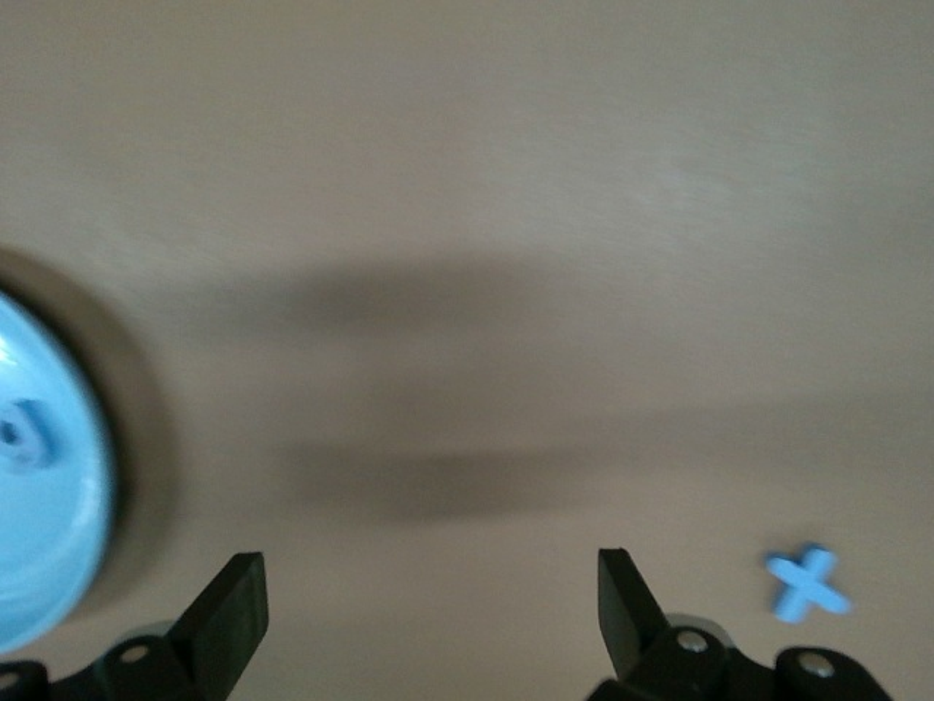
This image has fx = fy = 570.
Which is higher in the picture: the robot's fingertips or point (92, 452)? In the picture, point (92, 452) appears higher than the robot's fingertips.
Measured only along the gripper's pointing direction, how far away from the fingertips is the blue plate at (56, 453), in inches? 4.1 in or so.
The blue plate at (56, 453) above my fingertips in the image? Yes.
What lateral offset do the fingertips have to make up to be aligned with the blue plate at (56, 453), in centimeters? About 18.5 cm left.
